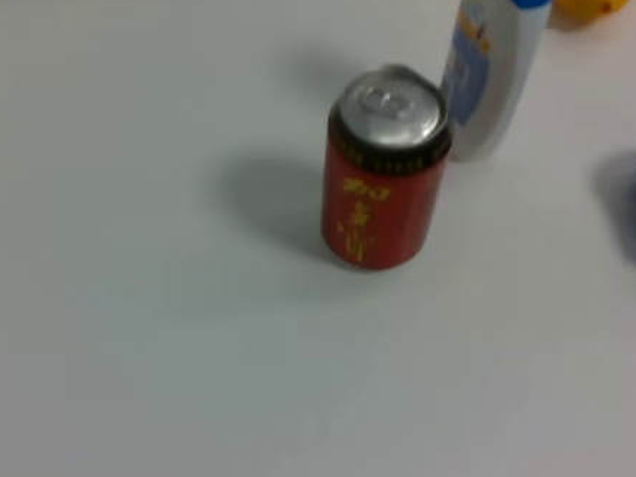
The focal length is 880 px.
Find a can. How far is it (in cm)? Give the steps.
Location: (390, 137)
Opposite edges: (326, 163), (442, 171)
Apparent size = sqrt((442 - 326)**2 + (171 - 163)**2) = 116 px
Real size ~ 5.9 cm
Distance = focal length * real size / apparent size = 880 * 5.9 / 116 = 44.8 cm
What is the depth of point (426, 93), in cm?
44.7
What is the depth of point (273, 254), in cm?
52.7
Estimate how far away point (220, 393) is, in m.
0.475
